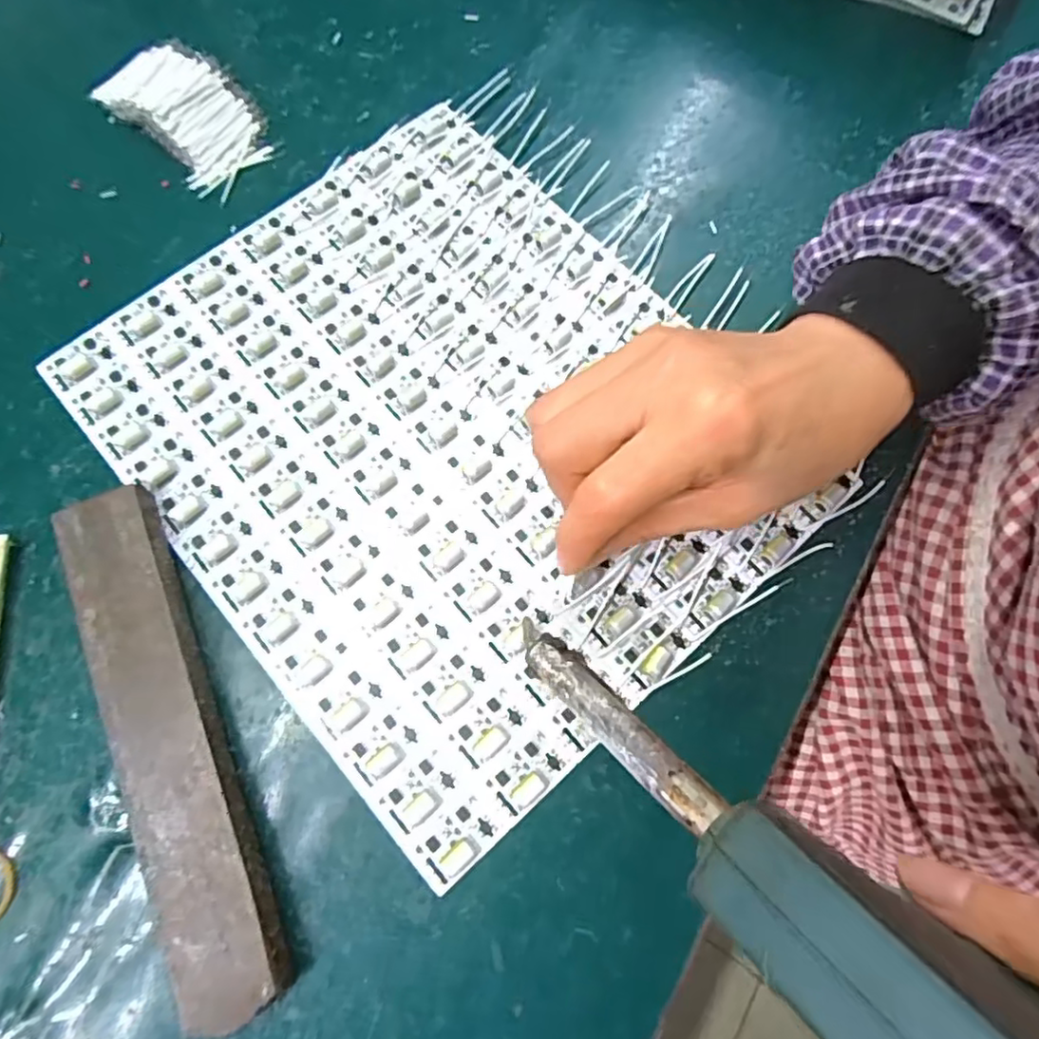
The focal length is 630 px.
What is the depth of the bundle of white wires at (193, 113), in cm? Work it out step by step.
Endpoints: (132, 56), (253, 166)
True span ≈ 8.4 cm
Span in the image = sqrt((253 - 132)^2 + (166 - 56)^2) = 164 px
Distance = focal length * true span / span in the image = 630 * 8.4 / 164 = 32.3 cm
